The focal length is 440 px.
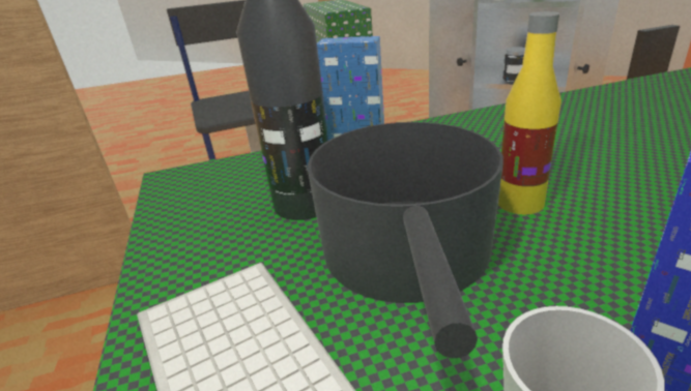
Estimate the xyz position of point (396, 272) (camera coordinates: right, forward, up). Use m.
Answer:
(0.048, 0.411, -0.073)

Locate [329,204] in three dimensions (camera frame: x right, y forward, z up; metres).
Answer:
(-0.014, 0.411, -0.008)

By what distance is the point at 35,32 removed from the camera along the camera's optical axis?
4.169ft

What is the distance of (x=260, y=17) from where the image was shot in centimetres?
46.9

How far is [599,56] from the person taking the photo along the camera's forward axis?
132.2 cm

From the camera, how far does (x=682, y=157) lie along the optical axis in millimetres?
632

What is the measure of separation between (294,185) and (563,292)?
32.8cm

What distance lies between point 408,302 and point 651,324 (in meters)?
0.211

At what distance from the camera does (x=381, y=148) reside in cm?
55.5

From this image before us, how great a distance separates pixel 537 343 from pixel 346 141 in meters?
0.327

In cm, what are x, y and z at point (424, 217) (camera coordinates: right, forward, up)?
(6.3, 34.6, -1.8)

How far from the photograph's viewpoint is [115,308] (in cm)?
46.9

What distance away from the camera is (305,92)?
0.507m

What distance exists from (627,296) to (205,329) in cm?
39.9

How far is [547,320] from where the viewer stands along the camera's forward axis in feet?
0.867

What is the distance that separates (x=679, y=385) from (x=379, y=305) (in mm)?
243

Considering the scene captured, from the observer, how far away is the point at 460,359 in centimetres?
36.6
